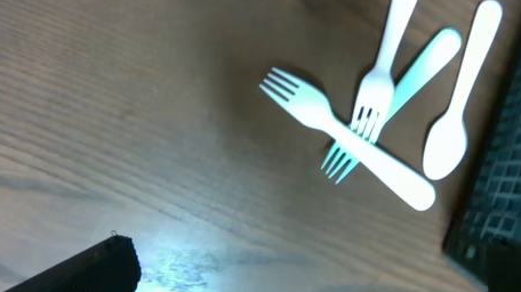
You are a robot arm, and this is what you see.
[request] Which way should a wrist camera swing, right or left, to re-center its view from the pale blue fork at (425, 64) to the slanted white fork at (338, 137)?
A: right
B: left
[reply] B
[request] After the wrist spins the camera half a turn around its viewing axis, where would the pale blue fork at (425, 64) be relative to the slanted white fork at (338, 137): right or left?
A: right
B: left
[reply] B
